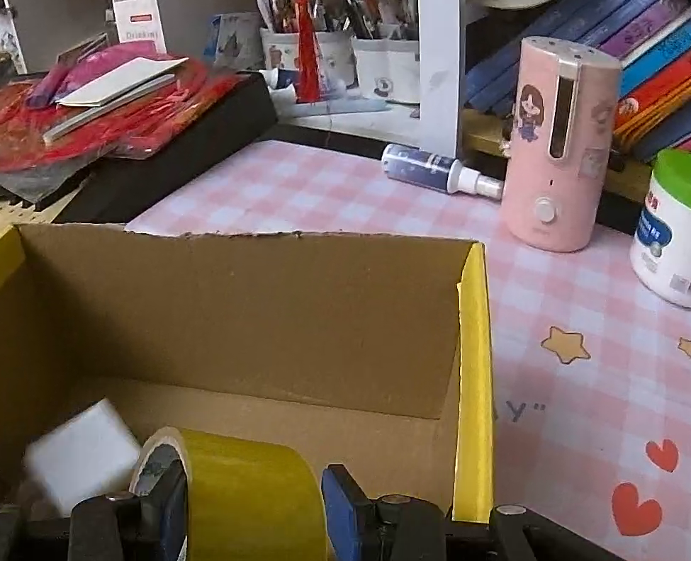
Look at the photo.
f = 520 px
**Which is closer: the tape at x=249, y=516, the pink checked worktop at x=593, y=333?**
the tape

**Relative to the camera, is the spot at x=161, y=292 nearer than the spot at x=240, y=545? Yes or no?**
no

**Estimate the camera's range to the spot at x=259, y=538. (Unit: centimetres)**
10.9 centimeters

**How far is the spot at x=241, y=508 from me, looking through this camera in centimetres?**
11.1 centimeters

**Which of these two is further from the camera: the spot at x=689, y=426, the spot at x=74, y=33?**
the spot at x=74, y=33

